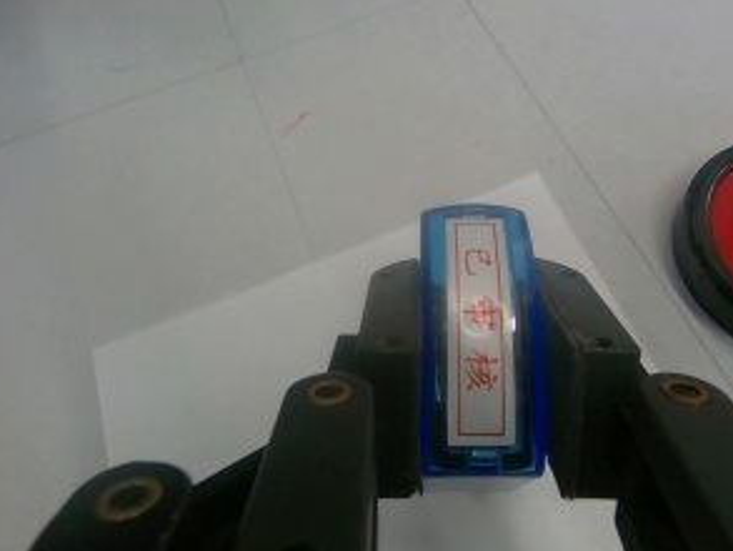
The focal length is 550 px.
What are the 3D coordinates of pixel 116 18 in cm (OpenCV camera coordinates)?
(-10.4, -10.8, 23.9)

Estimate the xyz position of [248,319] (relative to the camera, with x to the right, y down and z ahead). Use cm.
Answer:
(-3.5, 1.3, 16.8)

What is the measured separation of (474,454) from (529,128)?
0.132m

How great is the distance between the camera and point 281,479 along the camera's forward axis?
0.187 feet

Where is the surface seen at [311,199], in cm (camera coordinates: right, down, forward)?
(-1.8, -2.5, 18.4)

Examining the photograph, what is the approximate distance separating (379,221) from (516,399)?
0.331ft

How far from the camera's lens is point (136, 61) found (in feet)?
0.742

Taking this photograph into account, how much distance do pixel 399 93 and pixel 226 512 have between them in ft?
0.540

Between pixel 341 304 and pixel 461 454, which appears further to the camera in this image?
pixel 341 304

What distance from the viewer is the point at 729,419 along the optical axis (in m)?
0.061

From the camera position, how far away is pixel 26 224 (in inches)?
7.82

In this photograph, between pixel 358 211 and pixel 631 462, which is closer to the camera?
pixel 631 462

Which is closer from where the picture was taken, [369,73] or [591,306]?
[591,306]

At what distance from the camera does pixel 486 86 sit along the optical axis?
19.4cm

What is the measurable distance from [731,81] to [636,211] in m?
0.068

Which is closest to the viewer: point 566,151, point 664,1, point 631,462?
point 631,462

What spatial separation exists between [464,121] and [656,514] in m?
0.151

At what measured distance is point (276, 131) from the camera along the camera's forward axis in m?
0.199

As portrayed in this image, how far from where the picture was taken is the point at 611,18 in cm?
19.9

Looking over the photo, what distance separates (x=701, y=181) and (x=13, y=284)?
0.218m

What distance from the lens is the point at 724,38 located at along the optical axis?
0.614 feet

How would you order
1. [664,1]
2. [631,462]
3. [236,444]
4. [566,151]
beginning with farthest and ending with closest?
[664,1] > [566,151] > [236,444] > [631,462]

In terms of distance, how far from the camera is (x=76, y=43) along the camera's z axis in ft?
0.775
